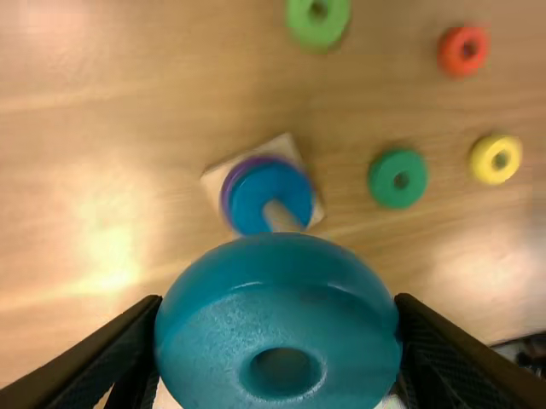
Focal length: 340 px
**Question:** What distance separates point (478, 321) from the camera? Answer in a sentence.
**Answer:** From the lens, point (478, 321) is about 396 mm away.

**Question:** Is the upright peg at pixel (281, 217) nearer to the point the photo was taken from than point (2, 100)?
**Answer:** yes

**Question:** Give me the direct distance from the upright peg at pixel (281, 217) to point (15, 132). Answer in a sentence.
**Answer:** distance from the upright peg at pixel (281, 217) to point (15, 132) is roughly 226 mm

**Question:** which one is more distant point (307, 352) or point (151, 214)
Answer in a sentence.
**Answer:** Of the pair point (307, 352) and point (151, 214), the one farther out is point (151, 214).

